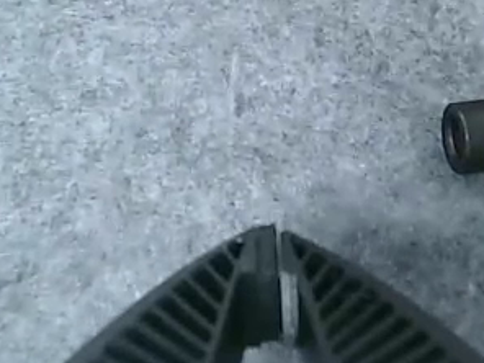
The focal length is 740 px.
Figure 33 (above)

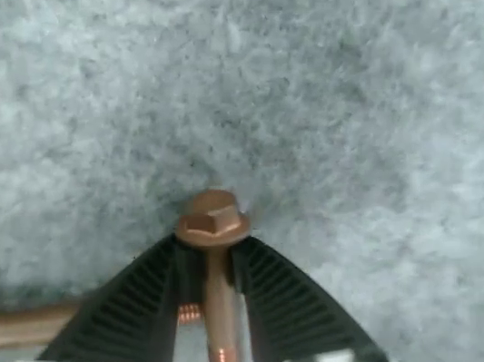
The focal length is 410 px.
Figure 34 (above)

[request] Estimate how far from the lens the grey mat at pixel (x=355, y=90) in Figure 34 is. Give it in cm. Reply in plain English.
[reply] I'd estimate 12.2 cm.
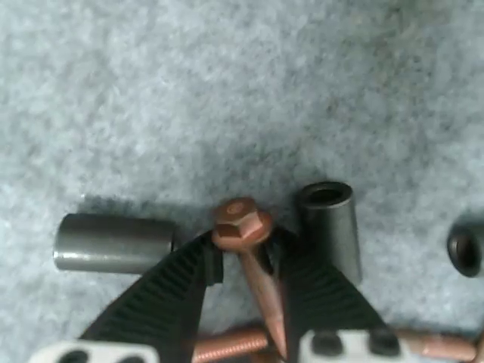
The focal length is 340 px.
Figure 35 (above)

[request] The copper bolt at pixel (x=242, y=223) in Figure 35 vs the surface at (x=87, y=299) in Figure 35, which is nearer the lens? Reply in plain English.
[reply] The copper bolt at pixel (x=242, y=223) in Figure 35 is closest.
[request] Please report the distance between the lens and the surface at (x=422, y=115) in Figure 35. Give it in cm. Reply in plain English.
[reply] It's 11.1 cm away.
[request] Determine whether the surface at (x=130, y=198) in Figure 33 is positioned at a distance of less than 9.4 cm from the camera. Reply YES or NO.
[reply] NO
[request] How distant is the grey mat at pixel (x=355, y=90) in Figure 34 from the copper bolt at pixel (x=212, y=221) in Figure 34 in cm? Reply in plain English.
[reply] Around 5.8 cm.
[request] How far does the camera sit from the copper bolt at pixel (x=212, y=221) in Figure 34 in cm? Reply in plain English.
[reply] Roughly 10.5 cm from the viewpoint.
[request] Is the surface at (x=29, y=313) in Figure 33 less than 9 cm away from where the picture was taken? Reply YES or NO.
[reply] NO
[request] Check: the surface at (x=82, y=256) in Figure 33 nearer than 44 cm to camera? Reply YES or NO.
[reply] YES
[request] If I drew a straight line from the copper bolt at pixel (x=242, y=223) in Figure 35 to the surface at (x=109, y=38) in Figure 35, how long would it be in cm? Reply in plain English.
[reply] Approximately 6.5 cm.
